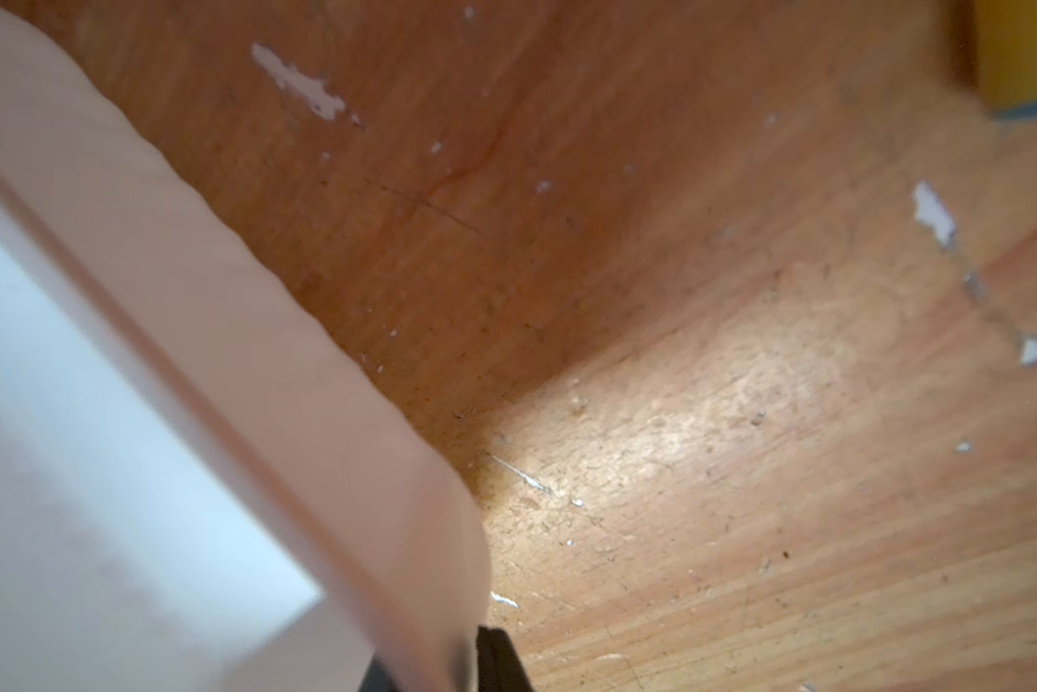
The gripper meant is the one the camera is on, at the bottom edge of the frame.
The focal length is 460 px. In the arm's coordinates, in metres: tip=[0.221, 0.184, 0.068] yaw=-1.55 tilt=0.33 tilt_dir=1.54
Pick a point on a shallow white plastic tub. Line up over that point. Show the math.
Shallow white plastic tub: pixel (139, 520)
Where the gripper would land: (517, 490)
Offset right in the image ≈ -0.143 m
Offset up in the image ≈ -0.031 m
Image right, in the arm's axes = (cos(yaw), sin(yaw)) = (cos(-1.55), sin(-1.55)) = (0.021, -1.000)
Image up, in the arm's axes = (-sin(yaw), cos(yaw)) = (1.000, 0.021)
Move = offset right * image right + offset up * image up = -0.143 * (0.021, -1.000) + (-0.031) * (1.000, 0.021) = (-0.034, 0.142) m
Target = tip + move = (0.221, 0.184) + (-0.034, 0.142) = (0.187, 0.326) m
Length of the move = sqrt((-0.034)^2 + 0.142^2) = 0.146 m
Lined up already (within 0.02 m)? 0.146 >= 0.02, so no
